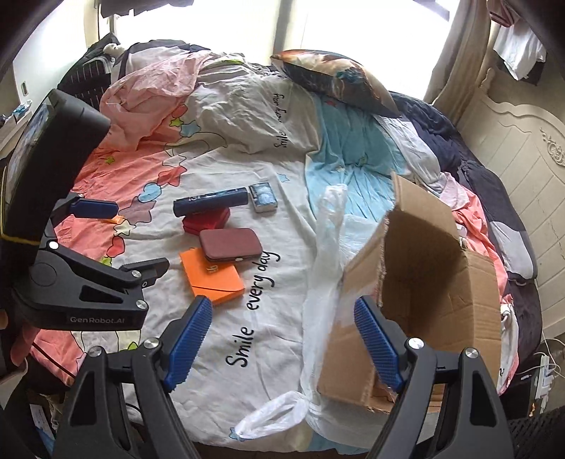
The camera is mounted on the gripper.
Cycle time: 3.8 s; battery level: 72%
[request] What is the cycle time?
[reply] The cycle time is 3.8 s.
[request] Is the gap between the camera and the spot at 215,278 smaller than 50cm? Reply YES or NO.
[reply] YES
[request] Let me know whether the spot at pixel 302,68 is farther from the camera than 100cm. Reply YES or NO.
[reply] NO
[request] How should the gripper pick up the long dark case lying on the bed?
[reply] Grip it gently across its narrow side.
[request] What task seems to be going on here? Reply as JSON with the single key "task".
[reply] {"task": "picking up small items from a bed, perhaps to put them in a box"}
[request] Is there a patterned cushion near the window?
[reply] Yes, there is.
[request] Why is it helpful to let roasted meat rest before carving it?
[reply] Resting helps the meat hold on to its juices when it is cut.
